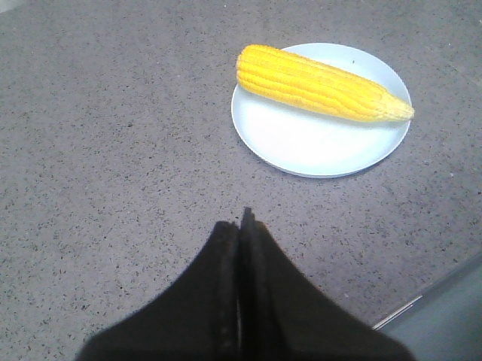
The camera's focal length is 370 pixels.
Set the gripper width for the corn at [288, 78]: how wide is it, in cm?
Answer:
4.7 cm
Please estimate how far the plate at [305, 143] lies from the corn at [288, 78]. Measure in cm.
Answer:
6.7 cm
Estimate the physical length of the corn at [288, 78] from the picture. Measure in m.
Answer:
0.179 m
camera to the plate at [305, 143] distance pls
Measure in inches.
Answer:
14.9 in
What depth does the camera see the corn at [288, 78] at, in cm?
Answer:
36.8 cm
